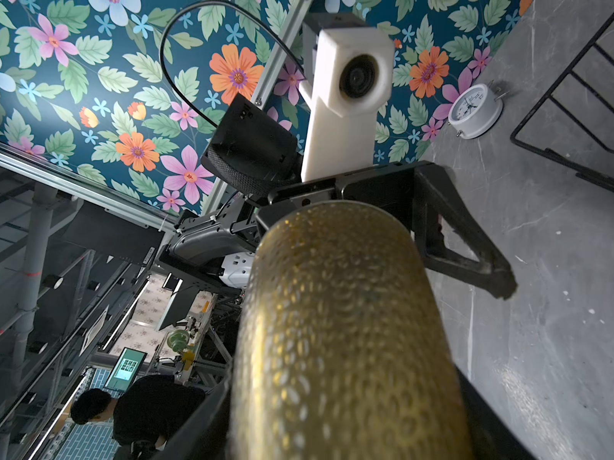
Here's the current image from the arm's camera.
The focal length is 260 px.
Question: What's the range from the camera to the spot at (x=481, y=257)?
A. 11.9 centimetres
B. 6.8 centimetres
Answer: A

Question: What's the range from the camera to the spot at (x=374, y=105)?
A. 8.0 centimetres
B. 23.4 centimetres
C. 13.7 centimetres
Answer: C

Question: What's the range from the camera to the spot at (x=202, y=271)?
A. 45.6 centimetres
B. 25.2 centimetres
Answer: A

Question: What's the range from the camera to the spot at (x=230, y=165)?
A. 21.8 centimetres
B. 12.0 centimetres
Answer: A

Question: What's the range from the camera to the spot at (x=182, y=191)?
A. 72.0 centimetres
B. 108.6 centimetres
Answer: A

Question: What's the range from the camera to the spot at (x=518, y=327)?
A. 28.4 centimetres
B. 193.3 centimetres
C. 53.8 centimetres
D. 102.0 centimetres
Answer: A

